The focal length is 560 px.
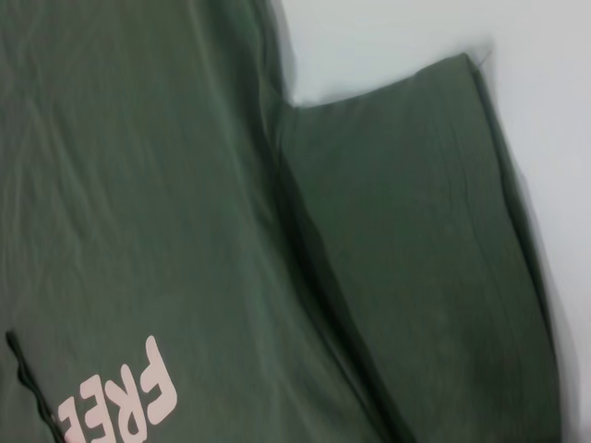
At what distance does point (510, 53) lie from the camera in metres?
0.194

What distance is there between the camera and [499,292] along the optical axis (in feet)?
0.643

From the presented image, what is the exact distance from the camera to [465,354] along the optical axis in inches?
8.02

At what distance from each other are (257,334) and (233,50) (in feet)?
0.476

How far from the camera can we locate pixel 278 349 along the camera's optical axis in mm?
260

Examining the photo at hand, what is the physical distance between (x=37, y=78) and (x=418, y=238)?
37.1 cm

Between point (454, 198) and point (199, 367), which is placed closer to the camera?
point (454, 198)

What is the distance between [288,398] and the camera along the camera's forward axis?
257 mm

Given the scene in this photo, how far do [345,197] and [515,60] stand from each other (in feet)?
0.275

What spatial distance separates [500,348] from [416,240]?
4.9 cm

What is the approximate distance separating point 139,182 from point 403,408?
216mm

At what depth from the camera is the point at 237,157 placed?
0.277 meters

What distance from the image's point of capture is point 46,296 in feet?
1.440

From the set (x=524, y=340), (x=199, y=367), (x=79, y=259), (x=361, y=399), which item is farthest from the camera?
(x=79, y=259)

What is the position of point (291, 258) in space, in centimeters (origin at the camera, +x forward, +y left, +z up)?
(25.0, 0.4, -1.6)

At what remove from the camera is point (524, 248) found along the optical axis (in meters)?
0.191

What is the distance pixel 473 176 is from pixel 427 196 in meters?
0.020

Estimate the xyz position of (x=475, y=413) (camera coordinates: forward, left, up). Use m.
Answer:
(0.201, -0.062, -0.068)

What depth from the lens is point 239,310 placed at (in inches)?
11.28

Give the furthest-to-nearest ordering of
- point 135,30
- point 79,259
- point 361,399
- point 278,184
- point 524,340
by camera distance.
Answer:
1. point 79,259
2. point 135,30
3. point 278,184
4. point 361,399
5. point 524,340

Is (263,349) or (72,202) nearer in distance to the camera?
(263,349)

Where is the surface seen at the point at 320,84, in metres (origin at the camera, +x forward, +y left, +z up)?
(0.252, -0.009, 0.063)
